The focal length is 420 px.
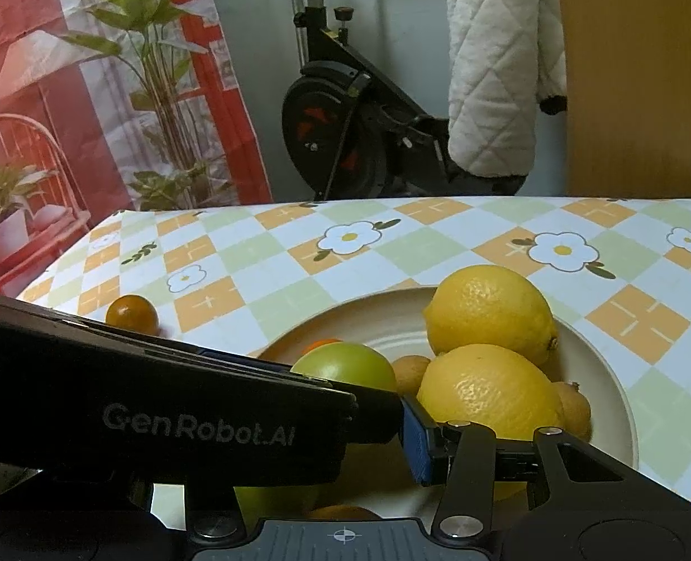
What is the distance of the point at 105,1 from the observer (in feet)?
2.269

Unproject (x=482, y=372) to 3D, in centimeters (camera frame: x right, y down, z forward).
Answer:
(4.9, 3.2, 13.9)

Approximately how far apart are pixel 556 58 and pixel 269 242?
1.790 ft

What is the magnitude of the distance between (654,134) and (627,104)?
47mm

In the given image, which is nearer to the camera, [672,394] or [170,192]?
[672,394]

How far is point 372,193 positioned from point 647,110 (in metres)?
0.954

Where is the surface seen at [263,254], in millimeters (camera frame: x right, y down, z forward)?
(-74, -24, 373)

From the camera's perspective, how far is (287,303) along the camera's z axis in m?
0.303

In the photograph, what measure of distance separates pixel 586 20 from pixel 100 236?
69.9cm

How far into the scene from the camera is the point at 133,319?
27.5cm

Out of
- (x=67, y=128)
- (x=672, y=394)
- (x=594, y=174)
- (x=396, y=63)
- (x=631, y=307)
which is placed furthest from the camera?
(x=396, y=63)

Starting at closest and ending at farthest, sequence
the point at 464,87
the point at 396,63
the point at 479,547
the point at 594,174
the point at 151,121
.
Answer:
the point at 479,547 → the point at 594,174 → the point at 464,87 → the point at 151,121 → the point at 396,63

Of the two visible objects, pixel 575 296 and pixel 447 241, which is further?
pixel 447 241

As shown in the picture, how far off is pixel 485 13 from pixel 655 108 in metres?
0.317

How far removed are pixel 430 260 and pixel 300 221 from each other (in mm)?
158

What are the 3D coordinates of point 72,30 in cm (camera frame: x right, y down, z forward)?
(-61.3, -58.4, 66.9)

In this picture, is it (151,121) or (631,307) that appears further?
(151,121)

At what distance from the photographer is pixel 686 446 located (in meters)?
0.138

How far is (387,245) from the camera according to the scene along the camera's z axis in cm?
34.0

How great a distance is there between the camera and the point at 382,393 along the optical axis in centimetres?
12.7

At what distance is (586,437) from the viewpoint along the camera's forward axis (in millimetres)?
151

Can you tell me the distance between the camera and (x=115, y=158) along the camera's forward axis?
86.5cm

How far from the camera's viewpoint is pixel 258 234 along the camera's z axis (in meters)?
0.407
